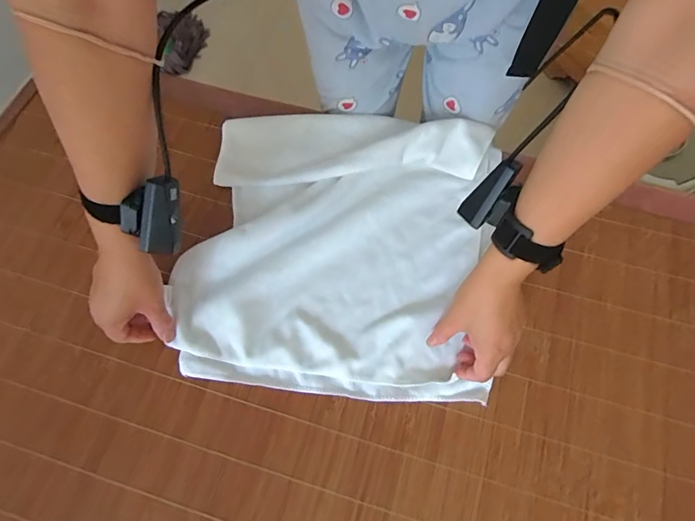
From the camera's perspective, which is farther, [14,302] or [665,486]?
[14,302]

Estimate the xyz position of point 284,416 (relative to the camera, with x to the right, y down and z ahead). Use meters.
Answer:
(-0.075, 0.186, 0.484)

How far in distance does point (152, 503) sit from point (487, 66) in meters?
0.67

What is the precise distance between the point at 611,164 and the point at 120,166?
0.39m

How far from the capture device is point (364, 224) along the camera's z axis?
0.57m

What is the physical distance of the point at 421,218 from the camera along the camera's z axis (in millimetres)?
574

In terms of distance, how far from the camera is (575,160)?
1.017ft

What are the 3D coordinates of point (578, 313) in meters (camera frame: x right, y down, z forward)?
(0.302, 0.070, 0.531)

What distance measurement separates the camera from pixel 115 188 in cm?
35.7

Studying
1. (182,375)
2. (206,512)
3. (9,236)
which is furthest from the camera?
(9,236)

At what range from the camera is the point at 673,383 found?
20.10 inches

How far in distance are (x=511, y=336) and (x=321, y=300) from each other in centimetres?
23.3

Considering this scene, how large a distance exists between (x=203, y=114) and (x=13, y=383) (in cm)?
44.5

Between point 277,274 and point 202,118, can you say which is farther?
point 202,118

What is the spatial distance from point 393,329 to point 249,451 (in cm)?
22.0

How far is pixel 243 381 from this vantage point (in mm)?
500

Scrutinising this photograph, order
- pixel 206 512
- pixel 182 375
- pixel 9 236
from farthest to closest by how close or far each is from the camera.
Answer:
pixel 9 236
pixel 182 375
pixel 206 512

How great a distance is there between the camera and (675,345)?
521 mm

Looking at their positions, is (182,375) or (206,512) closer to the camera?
(206,512)

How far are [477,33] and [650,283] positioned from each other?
1.324 ft

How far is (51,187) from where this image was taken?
1.923 feet

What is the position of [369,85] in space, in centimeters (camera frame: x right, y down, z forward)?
(3.3, -26.0, 60.5)

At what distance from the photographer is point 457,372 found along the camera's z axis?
485mm
